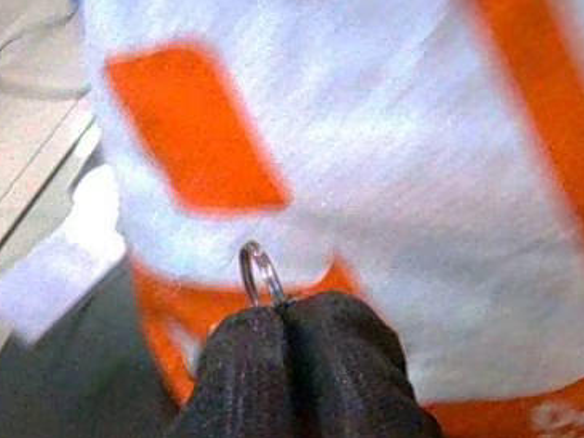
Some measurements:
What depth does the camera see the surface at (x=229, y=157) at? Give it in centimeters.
Approximately 17.9 centimeters.
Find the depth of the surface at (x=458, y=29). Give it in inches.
5.5 inches or so.
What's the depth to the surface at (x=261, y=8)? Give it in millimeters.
152 millimeters.
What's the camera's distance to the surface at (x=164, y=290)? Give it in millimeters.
Around 232 millimeters.
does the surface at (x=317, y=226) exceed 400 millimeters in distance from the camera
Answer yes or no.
No.
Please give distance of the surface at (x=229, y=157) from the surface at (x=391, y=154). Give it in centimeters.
Best guess: 4.5 centimeters.
